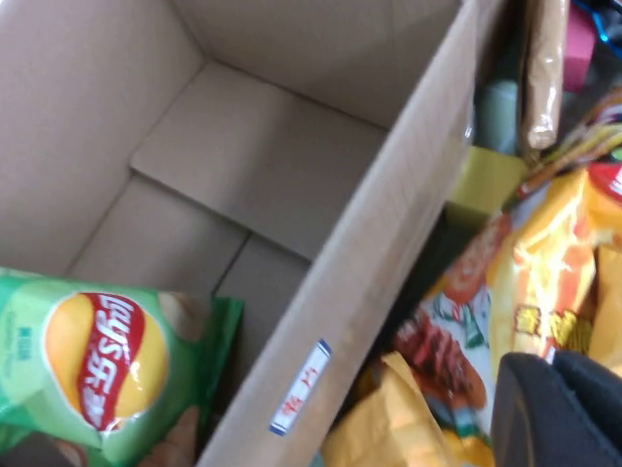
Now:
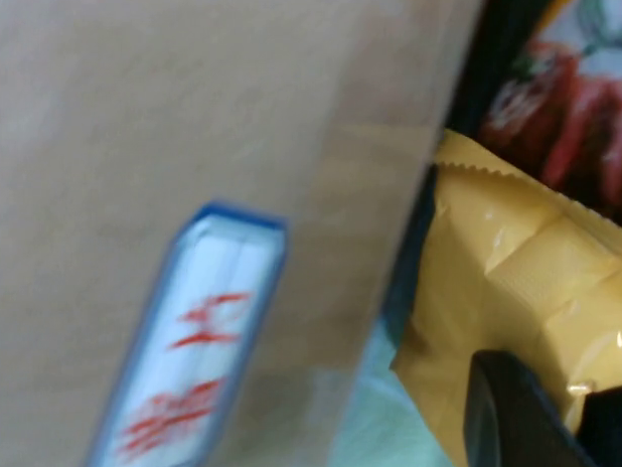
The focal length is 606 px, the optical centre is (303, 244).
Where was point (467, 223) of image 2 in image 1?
[399, 369]
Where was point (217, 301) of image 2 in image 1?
[310, 374]
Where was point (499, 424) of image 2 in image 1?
on the gripper
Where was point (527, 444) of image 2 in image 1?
on the gripper
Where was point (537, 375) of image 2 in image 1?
on the gripper
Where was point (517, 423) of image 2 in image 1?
on the gripper
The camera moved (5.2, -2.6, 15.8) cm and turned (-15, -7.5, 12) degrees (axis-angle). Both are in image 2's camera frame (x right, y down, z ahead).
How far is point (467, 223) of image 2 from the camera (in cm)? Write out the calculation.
In image 1: (399, 369)
Lens distortion: small
Without the rotation = (399, 369) rotated by (15, 7.5, -12) degrees = (488, 179)
Shift in y = 179 - 223 = -44 px
Pixels from centre = 179 - 244 = -65 px
Depth = (focal length * move down - pixels from centre * move ahead) / shift = (606 * (-2.6) - (-65) * 15.8) / (-44) = (-1575.6 - (-1027)) / (-44) = -548.6 / (-44) = 12.5 cm
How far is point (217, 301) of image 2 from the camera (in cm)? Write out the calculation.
In image 1: (310, 374)
Lens distortion: small
Without the rotation = (310, 374) rotated by (15, 7.5, -12) degrees = (399, 202)
Shift in x = 399 - 217 = 182 px
Pixels from centre = 399 - 303 = 96 px
Depth = (focal length * move right - pixels from centre * move ahead) / shift = (606 * 5.2 - 96 * 15.8) / 182 = (3151.2 - 1516.8) / 182 = 1634.4 / 182 = 9.0 cm
